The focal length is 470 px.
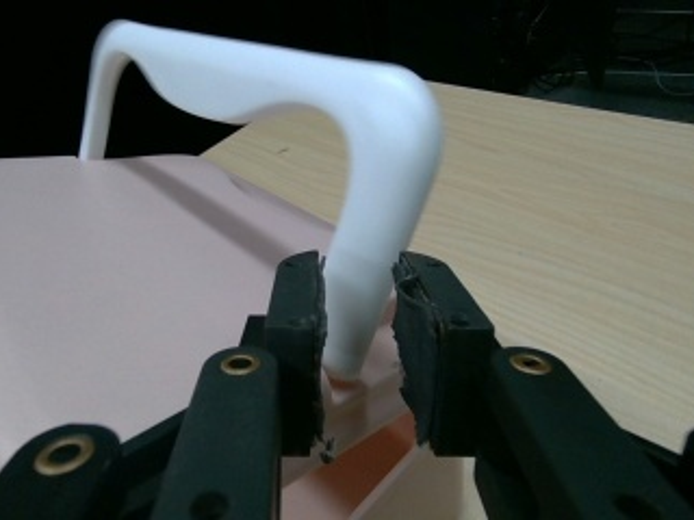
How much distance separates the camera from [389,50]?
158.0 cm

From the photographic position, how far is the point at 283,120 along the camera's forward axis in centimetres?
65.3

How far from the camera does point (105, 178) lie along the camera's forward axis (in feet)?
0.846

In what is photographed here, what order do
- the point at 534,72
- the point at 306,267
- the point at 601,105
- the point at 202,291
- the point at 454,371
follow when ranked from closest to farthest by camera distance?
1. the point at 454,371
2. the point at 306,267
3. the point at 202,291
4. the point at 601,105
5. the point at 534,72

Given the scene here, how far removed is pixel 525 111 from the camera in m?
0.547

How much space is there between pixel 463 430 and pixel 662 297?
323mm

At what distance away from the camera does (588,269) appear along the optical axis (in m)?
0.367

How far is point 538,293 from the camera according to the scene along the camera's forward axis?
1.180 ft

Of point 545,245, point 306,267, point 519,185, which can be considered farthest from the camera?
point 519,185

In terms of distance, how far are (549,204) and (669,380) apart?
0.180m

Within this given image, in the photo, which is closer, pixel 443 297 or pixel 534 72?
pixel 443 297

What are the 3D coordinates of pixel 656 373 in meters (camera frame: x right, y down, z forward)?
(0.189, 0.070, 0.299)

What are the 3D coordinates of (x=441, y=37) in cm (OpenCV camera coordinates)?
(31.9, -75.7, 162.0)

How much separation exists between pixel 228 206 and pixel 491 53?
5.717ft

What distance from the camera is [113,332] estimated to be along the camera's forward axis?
147 millimetres

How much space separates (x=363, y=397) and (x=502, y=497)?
0.199ft

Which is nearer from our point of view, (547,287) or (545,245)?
(547,287)

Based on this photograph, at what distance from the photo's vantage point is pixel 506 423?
6.6 cm

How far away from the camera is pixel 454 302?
83 millimetres

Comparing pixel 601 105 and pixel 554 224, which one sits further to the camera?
pixel 601 105

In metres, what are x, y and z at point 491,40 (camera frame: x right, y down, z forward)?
(0.514, -0.789, 1.712)

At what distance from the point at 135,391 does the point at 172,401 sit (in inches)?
0.45

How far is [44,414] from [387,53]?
1.682 meters
